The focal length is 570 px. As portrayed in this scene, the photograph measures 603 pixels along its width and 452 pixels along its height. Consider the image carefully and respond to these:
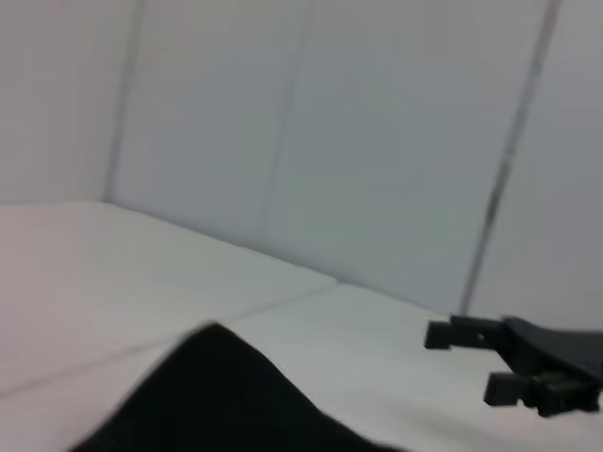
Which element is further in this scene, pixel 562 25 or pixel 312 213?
pixel 312 213

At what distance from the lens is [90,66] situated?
106.7 cm

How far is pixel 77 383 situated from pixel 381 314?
1.475ft

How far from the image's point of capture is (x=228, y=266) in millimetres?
894

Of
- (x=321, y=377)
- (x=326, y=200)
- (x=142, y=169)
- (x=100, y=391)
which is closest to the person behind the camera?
(x=100, y=391)

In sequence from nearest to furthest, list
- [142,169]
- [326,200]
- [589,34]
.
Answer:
[589,34], [326,200], [142,169]

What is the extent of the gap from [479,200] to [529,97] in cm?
15.5

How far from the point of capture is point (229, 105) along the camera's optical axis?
103.6 cm

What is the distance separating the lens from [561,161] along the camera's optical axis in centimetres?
78.4

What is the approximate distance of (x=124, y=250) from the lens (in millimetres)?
869

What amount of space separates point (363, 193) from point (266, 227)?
195 millimetres

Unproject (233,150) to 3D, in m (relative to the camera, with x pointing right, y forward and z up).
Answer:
(-0.112, 1.040, 0.144)

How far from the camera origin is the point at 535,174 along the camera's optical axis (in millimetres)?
800

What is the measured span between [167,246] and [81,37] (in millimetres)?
421

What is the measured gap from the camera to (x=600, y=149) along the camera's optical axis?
76.1 centimetres

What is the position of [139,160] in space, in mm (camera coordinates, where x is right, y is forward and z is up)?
(-308, 1144, 137)

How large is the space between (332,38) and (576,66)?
0.36 meters

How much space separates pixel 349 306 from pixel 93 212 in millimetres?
540

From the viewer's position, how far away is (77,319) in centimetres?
59.1

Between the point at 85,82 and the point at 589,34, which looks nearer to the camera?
the point at 589,34

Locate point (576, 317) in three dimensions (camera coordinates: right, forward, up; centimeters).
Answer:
(38.3, 79.2, -12.1)

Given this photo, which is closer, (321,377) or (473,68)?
(321,377)

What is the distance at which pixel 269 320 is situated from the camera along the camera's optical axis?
27.29 inches
